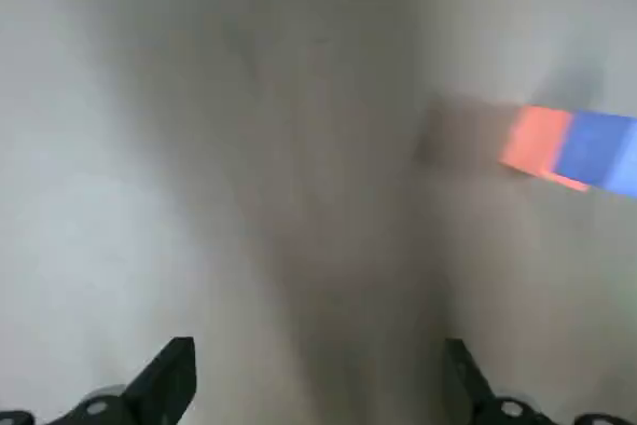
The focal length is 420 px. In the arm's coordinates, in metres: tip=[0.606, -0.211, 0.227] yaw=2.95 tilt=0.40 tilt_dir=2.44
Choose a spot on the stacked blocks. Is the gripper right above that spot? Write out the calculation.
Stacked blocks: at (591, 149)
Going straight down, the gripper lands at: (244, 188)
Gap right in the image: about 0.277 m
Gap up in the image: about 0.032 m
Image right, in the arm's axes = (cos(yaw), sin(yaw)) = (cos(2.95), sin(2.95)) = (-0.982, 0.190)
Image up, in the arm's axes = (-sin(yaw), cos(yaw)) = (-0.190, -0.982)
Move = gap right * image right + gap up * image up = 0.277 * (-0.982, 0.190) + 0.032 * (-0.190, -0.982) = (-0.278, 0.021) m
Target = tip + move = (0.606, -0.211) + (-0.278, 0.021) = (0.328, -0.190) m
Distance to move = sqrt((-0.278)^2 + 0.021^2) = 0.279 m
Lined up (within 0.02 m)? 0.279 >= 0.02, so no
